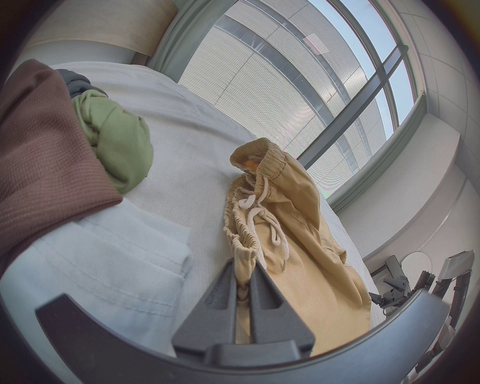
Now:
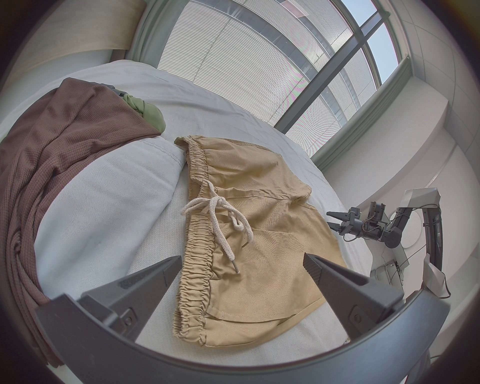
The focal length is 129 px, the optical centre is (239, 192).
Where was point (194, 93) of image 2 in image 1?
[214, 116]
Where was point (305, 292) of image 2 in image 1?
out of view
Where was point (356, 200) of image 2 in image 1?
[370, 247]
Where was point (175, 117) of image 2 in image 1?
[182, 146]
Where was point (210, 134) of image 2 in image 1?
hidden
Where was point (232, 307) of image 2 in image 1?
out of view
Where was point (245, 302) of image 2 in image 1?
out of view
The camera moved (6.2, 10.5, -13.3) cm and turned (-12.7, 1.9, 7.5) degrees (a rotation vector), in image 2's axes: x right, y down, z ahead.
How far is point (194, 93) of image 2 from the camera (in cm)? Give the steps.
Same point in image 1: (214, 116)
Lens distortion: too large to triangulate
Depth ≈ 54.1 cm
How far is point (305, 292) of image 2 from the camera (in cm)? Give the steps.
Same point in image 1: out of view, so can't triangulate
Depth ≈ 19.0 cm
